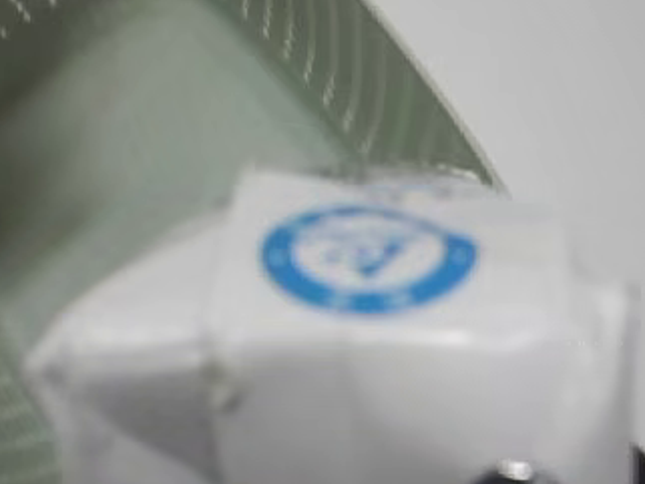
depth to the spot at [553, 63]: 0.396 meters.
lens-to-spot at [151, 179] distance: 0.384 meters.
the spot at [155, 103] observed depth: 0.392 meters.
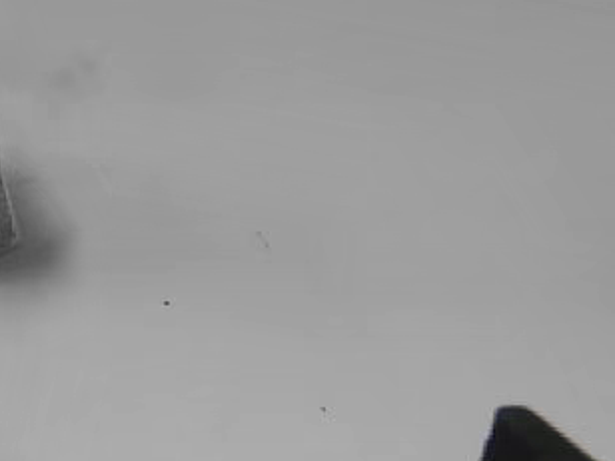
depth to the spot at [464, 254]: 0.424 meters.
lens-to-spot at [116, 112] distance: 0.469 meters.
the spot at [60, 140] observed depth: 0.454 meters.
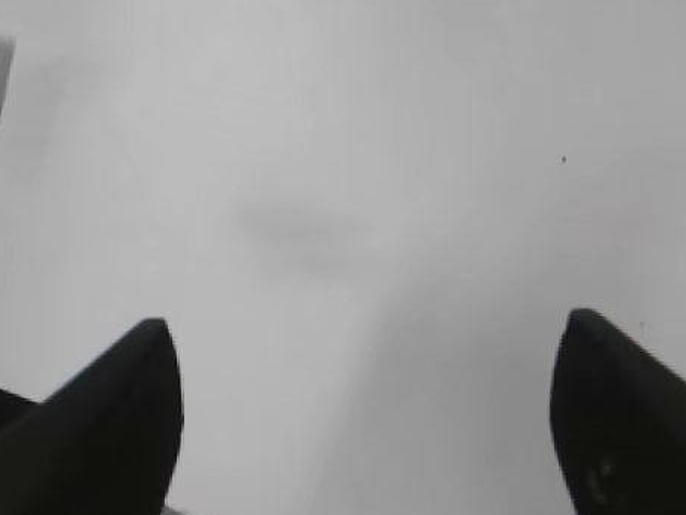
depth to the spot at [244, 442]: 0.324 meters.
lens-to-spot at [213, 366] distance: 0.319 meters.
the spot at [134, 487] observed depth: 0.103 meters.
